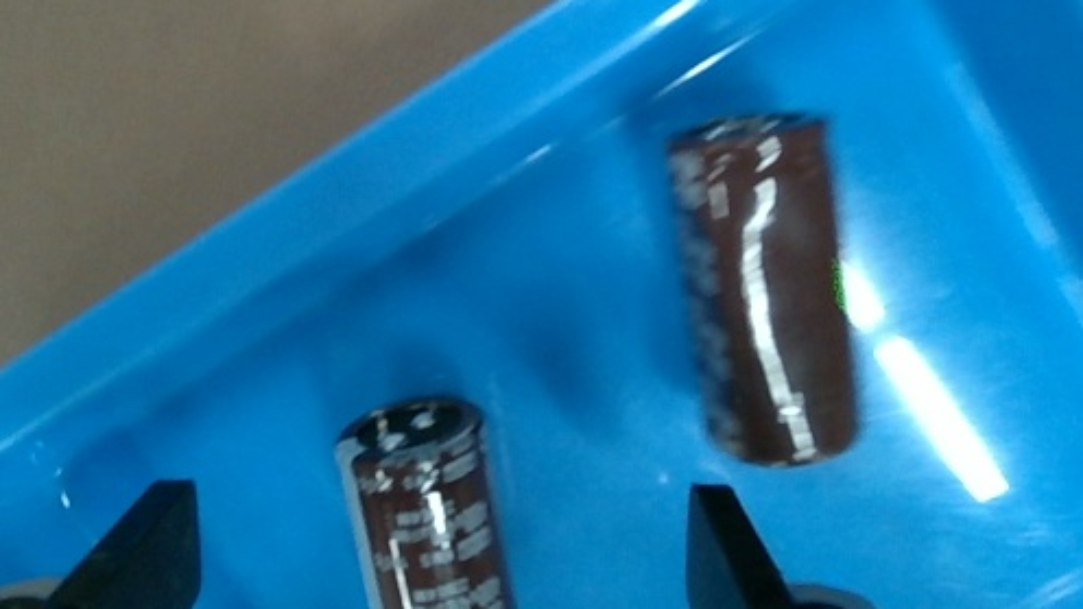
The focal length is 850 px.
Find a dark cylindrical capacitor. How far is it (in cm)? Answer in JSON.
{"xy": [413, 461], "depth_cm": 15.6}
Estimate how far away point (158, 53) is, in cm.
17.5
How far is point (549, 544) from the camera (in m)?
0.188
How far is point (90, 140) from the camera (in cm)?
18.0
